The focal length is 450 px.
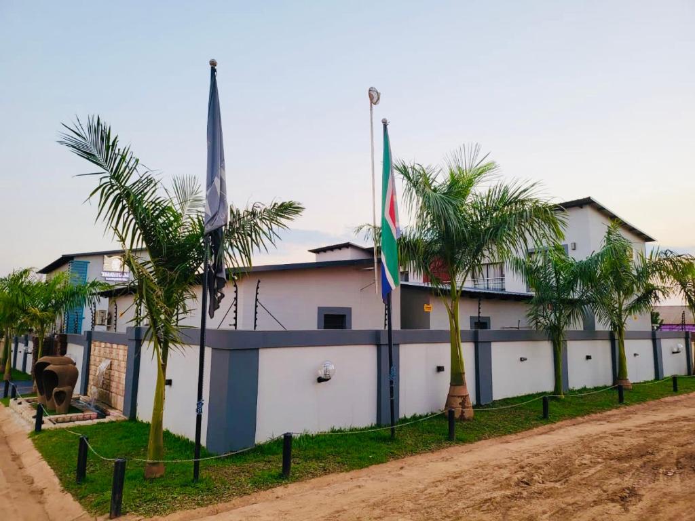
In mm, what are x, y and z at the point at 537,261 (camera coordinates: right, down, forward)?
(6020, 32, 14305)

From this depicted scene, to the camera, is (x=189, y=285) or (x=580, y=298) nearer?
(x=189, y=285)

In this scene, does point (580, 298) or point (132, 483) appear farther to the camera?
point (580, 298)

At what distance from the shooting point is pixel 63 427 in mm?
10367

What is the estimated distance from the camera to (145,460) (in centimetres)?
679

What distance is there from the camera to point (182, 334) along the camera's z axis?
9.37m

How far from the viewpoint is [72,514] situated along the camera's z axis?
19.2ft

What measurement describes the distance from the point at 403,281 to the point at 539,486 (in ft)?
36.8

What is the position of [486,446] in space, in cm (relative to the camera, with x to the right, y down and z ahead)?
(277, 371, 898)

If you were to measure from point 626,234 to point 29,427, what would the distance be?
31.5 m

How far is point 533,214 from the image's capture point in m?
10.3

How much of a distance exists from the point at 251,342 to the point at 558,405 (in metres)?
9.62

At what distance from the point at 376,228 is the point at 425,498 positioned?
632 cm

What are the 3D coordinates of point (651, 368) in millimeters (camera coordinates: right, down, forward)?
(13993, 4987, 20766)

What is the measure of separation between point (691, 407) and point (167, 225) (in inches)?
609

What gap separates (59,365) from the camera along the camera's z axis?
12680 mm

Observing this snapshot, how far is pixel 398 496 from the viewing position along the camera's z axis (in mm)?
6309

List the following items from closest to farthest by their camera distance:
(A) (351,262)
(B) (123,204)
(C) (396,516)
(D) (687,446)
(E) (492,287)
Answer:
1. (C) (396,516)
2. (B) (123,204)
3. (D) (687,446)
4. (A) (351,262)
5. (E) (492,287)

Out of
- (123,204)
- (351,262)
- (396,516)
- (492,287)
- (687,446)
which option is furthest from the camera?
(492,287)

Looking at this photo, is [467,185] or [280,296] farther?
[280,296]

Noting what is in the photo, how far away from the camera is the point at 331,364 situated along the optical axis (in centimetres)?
927

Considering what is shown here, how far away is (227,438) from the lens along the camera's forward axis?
7.78m

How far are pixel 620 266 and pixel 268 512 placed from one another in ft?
44.7
